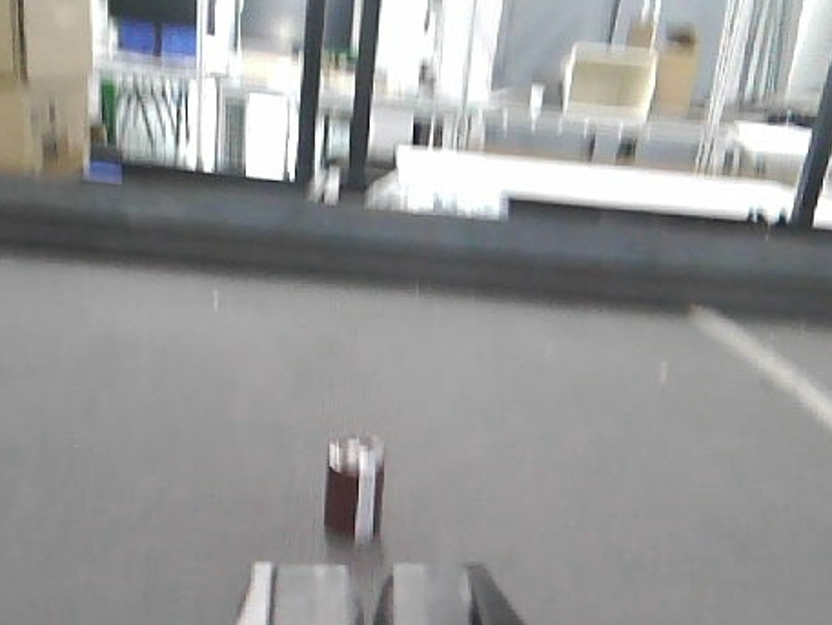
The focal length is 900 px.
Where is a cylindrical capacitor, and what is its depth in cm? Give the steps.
Position in the image: (355, 478)
Opposite edges: (351, 537), (357, 437)
Span in pixels = sqrt((357 - 351)^2 + (537 - 437)^2) = 100 px
Actual span ≈ 5.1 cm
Depth = focal length * actual span / span in pixels = 900 * 5.1 / 100 = 45.9 cm
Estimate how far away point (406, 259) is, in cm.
93.3
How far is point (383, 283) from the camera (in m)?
0.940
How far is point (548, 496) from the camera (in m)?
0.525
